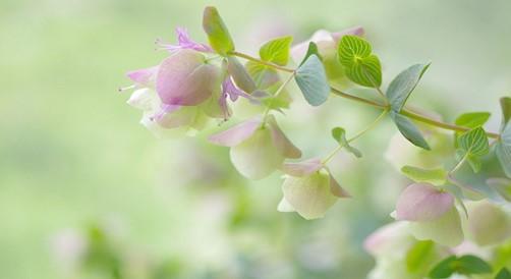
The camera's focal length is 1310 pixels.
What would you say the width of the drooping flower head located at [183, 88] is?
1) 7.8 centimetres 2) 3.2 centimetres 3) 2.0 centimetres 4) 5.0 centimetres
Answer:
2)
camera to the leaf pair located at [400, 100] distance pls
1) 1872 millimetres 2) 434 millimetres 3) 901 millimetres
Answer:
2)
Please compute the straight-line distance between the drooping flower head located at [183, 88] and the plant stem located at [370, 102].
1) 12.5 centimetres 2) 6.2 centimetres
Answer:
2)
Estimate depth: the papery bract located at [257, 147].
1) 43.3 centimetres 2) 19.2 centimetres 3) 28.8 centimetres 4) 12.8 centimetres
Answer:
1)
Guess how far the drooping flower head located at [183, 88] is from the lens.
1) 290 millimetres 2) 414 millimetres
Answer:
2)
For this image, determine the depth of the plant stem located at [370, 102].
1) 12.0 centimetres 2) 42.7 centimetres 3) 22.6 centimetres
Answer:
2)
